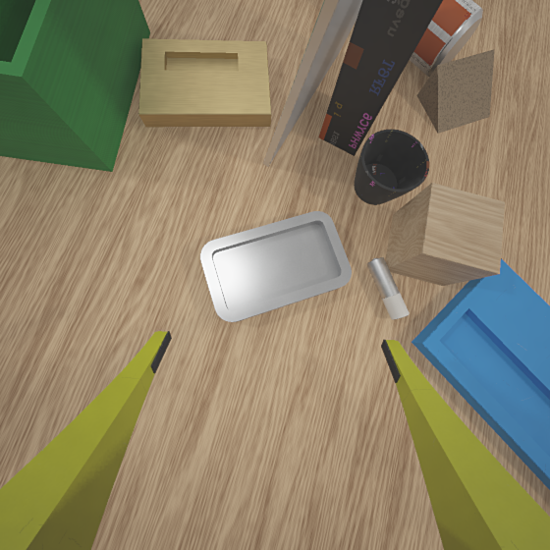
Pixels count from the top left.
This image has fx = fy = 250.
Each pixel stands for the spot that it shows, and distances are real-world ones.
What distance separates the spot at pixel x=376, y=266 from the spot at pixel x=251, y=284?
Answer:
~10.2 centimeters
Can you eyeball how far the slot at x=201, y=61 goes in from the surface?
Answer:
~0.5 centimeters
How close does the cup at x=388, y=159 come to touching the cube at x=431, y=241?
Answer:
~0.5 centimeters
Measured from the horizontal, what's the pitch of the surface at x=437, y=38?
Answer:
~66 degrees
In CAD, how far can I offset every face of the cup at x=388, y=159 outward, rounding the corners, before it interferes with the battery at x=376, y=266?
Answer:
~4.7 centimeters
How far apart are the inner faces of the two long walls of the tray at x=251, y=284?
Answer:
~4.9 centimeters
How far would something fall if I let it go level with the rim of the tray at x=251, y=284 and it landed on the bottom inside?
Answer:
~0.8 centimeters
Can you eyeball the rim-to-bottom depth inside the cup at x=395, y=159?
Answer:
~3.1 centimeters
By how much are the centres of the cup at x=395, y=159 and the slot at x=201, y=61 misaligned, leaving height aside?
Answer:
~19.3 centimeters
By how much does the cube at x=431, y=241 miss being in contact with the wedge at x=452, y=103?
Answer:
~9.7 centimeters
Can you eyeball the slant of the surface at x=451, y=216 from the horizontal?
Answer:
~0 degrees
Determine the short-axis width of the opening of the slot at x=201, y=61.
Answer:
~2.1 centimeters
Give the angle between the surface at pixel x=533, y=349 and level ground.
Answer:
~0 degrees
